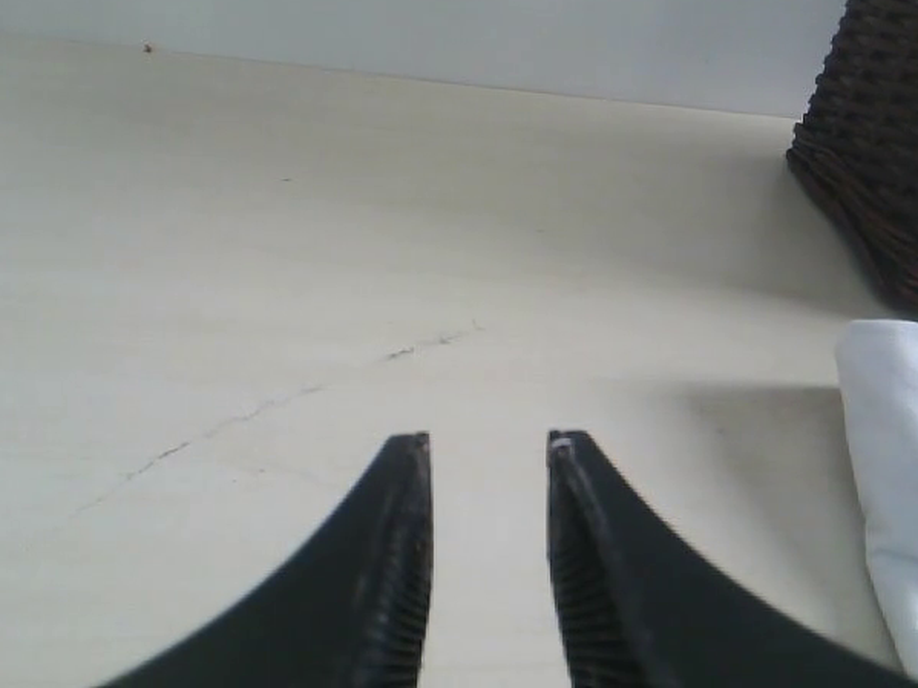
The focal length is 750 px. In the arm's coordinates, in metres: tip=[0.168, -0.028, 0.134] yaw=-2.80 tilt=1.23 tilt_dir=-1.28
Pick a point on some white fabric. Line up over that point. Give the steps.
White fabric: pixel (904, 373)
Spot straight below the gripper: below the picture
Error right in the picture: about 0.199 m
Error up in the picture: about 0.155 m
Picture right, in the arm's axes = (cos(yaw), sin(yaw)) = (cos(-2.80), sin(-2.80)) = (-0.942, -0.335)
Picture up, in the arm's axes = (-sin(yaw), cos(yaw)) = (0.335, -0.942)
Move = error right * picture right + error up * picture up = 0.199 * (-0.942, -0.335) + 0.155 * (0.335, -0.942) = (-0.136, -0.213) m
New position = tip + move = (0.168, -0.028) + (-0.136, -0.213) = (0.032, -0.241) m
Length of the move = sqrt((-0.136)^2 + (-0.213)^2) = 0.253 m
Lined up to begin with (within 0.02 m)? 0.253 >= 0.02, so no
